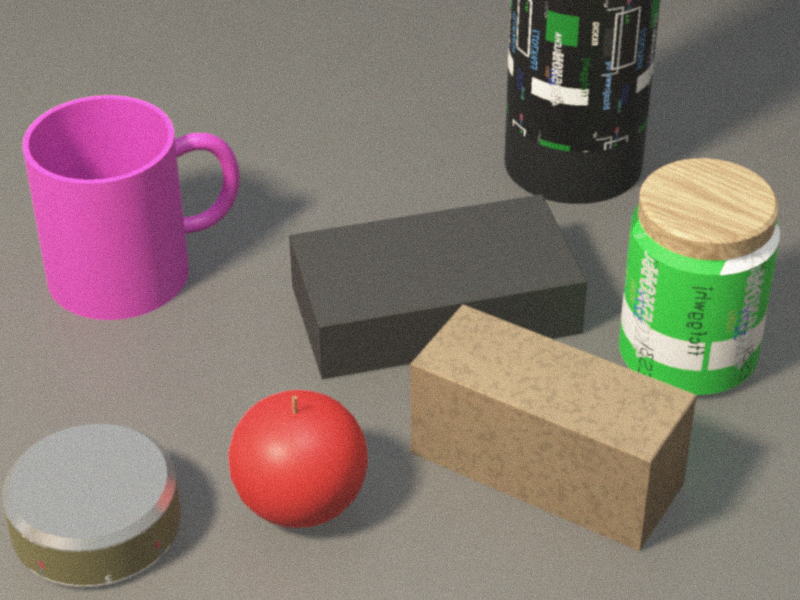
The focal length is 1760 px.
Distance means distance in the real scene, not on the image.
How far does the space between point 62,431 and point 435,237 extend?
24.2cm

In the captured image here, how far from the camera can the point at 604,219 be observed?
1.073 meters

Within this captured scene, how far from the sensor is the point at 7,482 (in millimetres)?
864

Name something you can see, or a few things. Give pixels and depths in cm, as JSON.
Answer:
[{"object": "jar", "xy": [699, 275], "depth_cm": 89.3}]

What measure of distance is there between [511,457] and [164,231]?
9.66 inches

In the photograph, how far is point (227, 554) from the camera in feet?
2.859

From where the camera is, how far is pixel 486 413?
34.32 inches

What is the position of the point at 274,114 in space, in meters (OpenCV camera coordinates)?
(-0.083, -0.122, 1.159)

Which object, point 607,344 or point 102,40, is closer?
point 607,344

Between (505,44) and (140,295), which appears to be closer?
(140,295)

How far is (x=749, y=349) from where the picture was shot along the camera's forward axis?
0.940 m

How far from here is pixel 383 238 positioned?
0.996m

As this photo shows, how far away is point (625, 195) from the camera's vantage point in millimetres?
1091

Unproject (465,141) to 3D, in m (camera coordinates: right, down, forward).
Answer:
(0.042, -0.102, 1.135)

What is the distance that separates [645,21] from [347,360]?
264 millimetres

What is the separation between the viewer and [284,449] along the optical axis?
0.844 metres

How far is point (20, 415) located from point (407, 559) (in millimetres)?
232
